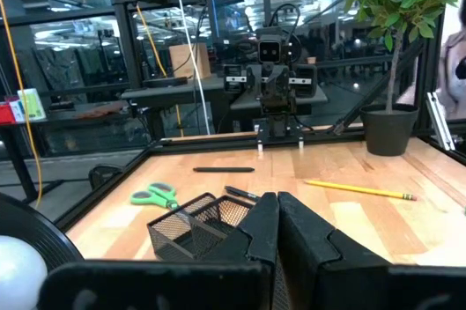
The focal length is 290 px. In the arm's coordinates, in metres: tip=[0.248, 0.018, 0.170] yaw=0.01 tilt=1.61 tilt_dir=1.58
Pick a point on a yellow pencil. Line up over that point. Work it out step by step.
Yellow pencil: pixel (401, 195)
Where the gripper would land: below the image
Offset right in the image ≈ 0.220 m
Offset up in the image ≈ 0.326 m
Image right, in the arm's axes = (cos(yaw), sin(yaw)) = (cos(0.01), sin(0.01)) = (1.000, 0.010)
Image up, in the arm's axes = (-sin(yaw), cos(yaw)) = (-0.010, 1.000)
Move = offset right × image right + offset up × image up = 0.220 × (1.000, 0.010) + 0.326 × (-0.010, 1.000) = (0.217, 0.328) m
New position = tip + move = (0.248, 0.018) + (0.217, 0.328) = (0.465, 0.346) m
Distance to move = √(0.217² + 0.328²) = 0.393 m
Lined up already (within 0.02 m)? 0.393 ≥ 0.02, so no
